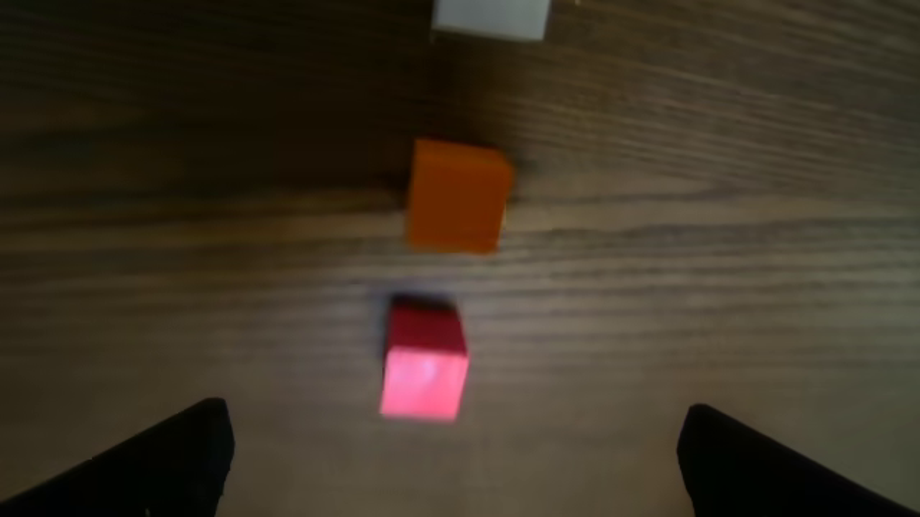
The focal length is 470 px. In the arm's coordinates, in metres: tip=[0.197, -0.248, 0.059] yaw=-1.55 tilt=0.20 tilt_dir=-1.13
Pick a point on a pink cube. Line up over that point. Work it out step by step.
Pink cube: at (424, 376)
Where the gripper would land: (427, 285)
Error right in the image ≈ -0.002 m
Error up in the image ≈ -0.019 m
Image right, in the arm's axes = (cos(yaw), sin(yaw)) = (cos(-1.55), sin(-1.55)) = (0.021, -1.000)
Image up, in the arm's axes = (-sin(yaw), cos(yaw)) = (1.000, 0.021)
Move = error right × image right + error up × image up = -0.002 × (0.021, -1.000) + (-0.019) × (1.000, 0.021) = (-0.019, 0.002) m
Goal = tip + move = (0.197, -0.248) + (-0.019, 0.002) = (0.178, -0.246) m
Distance to move = √((-0.019)² + 0.002²) = 0.019 m
Lined up before the move (within 0.02 m)? 0.019 < 0.02, so yes
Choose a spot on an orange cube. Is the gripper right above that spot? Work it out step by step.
Orange cube: at (459, 194)
Where the gripper would land: (427, 285)
Error right in the image ≈ 0.008 m
Error up in the image ≈ 0.039 m
Image right, in the arm's axes = (cos(yaw), sin(yaw)) = (cos(-1.55), sin(-1.55)) = (0.021, -1.000)
Image up, in the arm's axes = (-sin(yaw), cos(yaw)) = (1.000, 0.021)
Move = error right × image right + error up × image up = 0.008 × (0.021, -1.000) + 0.039 × (1.000, 0.021) = (0.039, -0.007) m
Goal = tip + move = (0.197, -0.248) + (0.039, -0.007) = (0.236, -0.255) m
Distance to move = √(0.039² + (-0.007)²) = 0.040 m
Lined up (within 0.02 m)? 0.040 ≥ 0.02, so no
